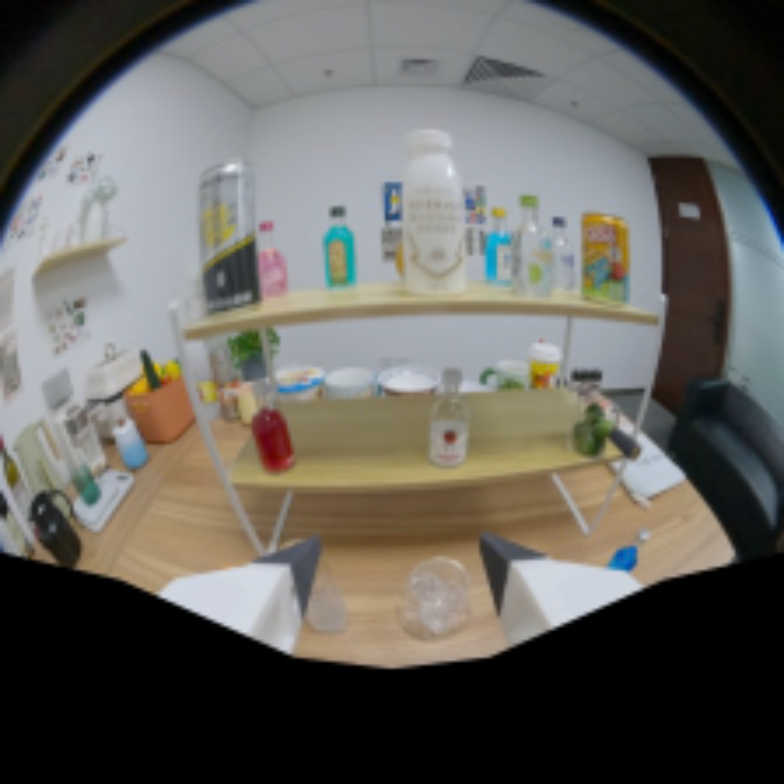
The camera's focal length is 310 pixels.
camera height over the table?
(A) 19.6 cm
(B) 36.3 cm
B
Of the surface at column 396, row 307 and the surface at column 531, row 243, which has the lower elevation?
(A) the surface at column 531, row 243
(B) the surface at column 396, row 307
B
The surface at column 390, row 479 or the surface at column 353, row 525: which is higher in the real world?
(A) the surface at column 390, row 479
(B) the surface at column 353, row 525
A
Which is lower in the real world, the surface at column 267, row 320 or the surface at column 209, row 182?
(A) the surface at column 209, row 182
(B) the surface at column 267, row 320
B
